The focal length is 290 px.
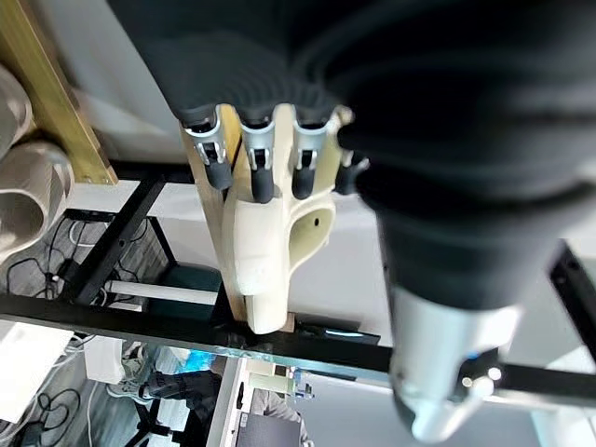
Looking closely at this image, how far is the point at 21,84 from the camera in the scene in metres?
0.362

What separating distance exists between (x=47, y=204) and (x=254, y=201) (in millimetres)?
358

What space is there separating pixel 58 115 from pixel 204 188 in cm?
35.6

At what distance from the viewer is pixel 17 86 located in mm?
358

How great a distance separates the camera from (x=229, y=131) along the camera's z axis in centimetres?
22.0

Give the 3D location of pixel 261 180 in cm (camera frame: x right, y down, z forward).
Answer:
(-2.4, -3.4, 16.2)

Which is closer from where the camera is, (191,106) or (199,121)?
(191,106)

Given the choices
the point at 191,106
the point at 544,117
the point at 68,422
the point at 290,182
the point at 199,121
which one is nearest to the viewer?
the point at 544,117

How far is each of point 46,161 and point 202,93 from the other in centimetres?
46.5

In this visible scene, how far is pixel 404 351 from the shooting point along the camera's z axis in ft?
0.244

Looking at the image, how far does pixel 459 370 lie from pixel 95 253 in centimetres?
39.1

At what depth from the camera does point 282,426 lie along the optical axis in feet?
3.217

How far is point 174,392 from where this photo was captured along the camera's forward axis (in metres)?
1.221

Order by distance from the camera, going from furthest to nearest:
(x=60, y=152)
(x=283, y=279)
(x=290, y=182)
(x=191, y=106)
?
1. (x=60, y=152)
2. (x=283, y=279)
3. (x=290, y=182)
4. (x=191, y=106)

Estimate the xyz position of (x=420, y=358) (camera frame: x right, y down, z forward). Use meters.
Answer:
(0.028, 0.028, 0.071)

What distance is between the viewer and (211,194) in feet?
0.666

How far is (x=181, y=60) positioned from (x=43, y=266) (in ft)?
3.781

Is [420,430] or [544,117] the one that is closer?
[544,117]

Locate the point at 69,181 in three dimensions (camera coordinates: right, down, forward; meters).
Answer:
(-0.347, -0.089, 0.429)

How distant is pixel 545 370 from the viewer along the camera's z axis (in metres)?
0.270

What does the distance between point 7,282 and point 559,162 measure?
45.76 inches

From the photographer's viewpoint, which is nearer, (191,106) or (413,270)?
(413,270)

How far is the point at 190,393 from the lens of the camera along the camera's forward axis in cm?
120.0
